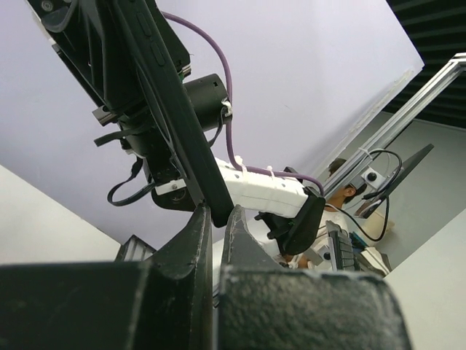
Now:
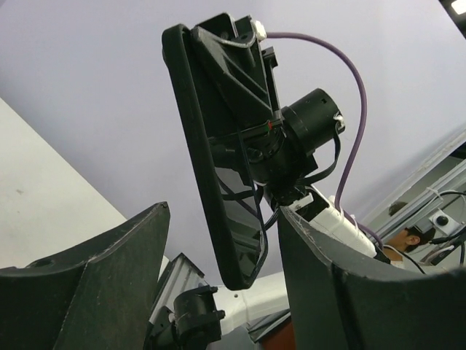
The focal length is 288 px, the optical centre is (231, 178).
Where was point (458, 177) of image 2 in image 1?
[383, 136]
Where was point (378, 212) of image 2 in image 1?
[319, 173]
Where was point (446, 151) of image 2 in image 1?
[374, 112]
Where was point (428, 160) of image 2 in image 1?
[359, 121]
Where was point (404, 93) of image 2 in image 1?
[336, 58]
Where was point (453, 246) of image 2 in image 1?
[381, 200]
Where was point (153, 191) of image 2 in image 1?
[94, 175]
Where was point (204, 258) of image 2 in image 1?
[157, 236]
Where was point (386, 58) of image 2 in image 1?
[319, 23]
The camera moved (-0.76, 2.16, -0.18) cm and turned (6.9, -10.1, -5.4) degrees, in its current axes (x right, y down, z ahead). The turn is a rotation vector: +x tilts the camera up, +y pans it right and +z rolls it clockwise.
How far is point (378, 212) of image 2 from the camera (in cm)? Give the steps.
Match in image 1: (319, 173)
Lens distortion: small
With the camera's turn undone = (319, 173) rotated by (-6.9, 10.1, 5.4) degrees = (378, 220)
Parallax in y = 220 - 212 = 8 px, too small to triangulate
Depth by eye ~ 79.5 cm
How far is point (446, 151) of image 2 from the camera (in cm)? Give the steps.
Match in image 1: (374, 112)
Lens distortion: small
With the camera's turn undone = (374, 112) rotated by (-6.9, 10.1, 5.4) degrees = (445, 160)
Parallax in y = 160 - 151 = 9 px, too small to triangulate
Depth by eye ~ 76.3 cm
